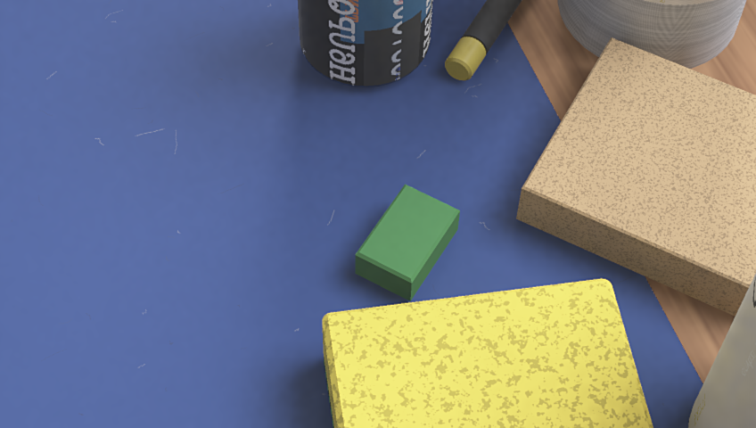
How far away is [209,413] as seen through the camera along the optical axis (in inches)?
18.01

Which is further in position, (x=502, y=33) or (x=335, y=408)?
(x=502, y=33)

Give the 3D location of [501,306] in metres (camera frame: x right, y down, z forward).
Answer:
(0.041, 0.031, 0.447)

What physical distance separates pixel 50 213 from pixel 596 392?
0.213 metres

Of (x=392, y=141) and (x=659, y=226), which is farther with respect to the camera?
(x=392, y=141)

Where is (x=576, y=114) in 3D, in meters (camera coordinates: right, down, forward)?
(0.074, -0.037, 0.505)

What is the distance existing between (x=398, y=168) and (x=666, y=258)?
108mm

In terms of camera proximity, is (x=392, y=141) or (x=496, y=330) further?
(x=392, y=141)

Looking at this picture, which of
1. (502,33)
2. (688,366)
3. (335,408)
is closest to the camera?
(335,408)

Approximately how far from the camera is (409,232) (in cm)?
48.2

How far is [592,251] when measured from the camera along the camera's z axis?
49.4 centimetres

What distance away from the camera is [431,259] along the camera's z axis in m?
0.482

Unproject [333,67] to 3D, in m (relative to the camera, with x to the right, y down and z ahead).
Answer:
(-0.017, -0.057, 0.528)

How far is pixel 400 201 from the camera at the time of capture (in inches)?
19.29

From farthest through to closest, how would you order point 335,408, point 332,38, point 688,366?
1. point 332,38
2. point 688,366
3. point 335,408

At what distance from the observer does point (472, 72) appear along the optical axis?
534 millimetres

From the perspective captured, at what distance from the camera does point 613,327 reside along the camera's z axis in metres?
0.443

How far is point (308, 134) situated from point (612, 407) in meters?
0.169

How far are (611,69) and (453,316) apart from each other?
13.3 cm

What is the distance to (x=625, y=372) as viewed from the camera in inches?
17.07

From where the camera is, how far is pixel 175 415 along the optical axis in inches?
17.99

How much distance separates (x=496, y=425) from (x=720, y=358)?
72mm

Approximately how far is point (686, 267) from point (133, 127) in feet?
0.712
